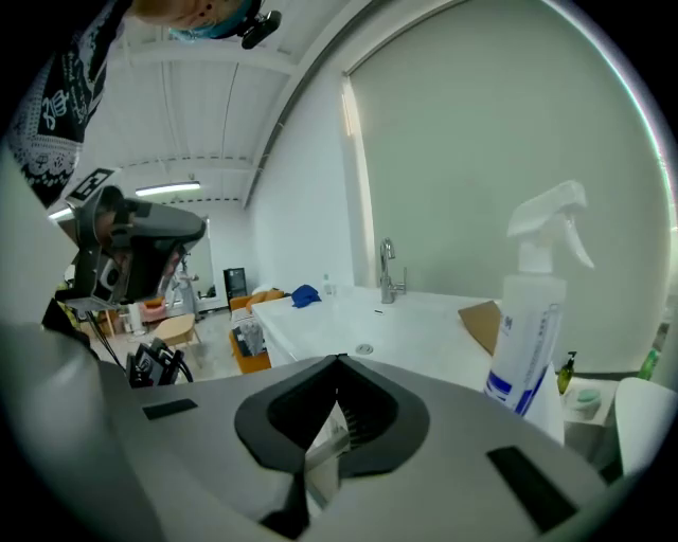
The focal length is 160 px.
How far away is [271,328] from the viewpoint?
0.466m

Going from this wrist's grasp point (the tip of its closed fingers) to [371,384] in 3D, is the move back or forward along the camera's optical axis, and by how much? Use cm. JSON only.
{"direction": "back", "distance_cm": 3.7}

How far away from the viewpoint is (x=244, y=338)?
1027 millimetres

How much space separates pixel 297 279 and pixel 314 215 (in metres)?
0.674

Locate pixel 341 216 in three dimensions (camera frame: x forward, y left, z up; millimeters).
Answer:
(882, -16, 353)

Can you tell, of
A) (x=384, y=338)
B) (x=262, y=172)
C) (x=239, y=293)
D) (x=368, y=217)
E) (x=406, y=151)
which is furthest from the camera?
(x=239, y=293)

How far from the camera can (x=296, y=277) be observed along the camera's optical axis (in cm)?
153.5

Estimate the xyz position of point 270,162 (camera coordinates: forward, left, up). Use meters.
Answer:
(1.890, 0.984, 1.660)

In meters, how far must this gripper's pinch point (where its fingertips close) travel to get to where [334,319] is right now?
0.470

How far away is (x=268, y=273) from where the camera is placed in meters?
2.411

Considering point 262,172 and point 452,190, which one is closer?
point 452,190

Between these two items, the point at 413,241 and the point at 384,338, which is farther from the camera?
the point at 413,241

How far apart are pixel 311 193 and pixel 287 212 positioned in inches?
20.50

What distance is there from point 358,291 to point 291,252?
0.973m

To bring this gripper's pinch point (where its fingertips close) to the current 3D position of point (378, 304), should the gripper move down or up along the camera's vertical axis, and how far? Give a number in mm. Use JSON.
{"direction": "down", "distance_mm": 62}

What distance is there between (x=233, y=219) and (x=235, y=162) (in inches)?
71.09

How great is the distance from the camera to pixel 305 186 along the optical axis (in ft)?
3.860

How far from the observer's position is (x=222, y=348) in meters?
1.679

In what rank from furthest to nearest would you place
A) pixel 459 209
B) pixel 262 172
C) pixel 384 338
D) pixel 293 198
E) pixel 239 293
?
1. pixel 239 293
2. pixel 262 172
3. pixel 293 198
4. pixel 459 209
5. pixel 384 338

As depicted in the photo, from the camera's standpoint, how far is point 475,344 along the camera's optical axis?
10.95 inches

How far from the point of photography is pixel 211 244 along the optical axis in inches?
128.59

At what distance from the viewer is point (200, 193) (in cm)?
275.9

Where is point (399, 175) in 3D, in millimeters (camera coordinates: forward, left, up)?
(728, -325, 545)

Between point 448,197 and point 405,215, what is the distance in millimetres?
231

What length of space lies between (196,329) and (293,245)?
258.9 centimetres

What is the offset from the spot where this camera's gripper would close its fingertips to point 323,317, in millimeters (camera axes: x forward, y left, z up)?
(489, 51, -100)
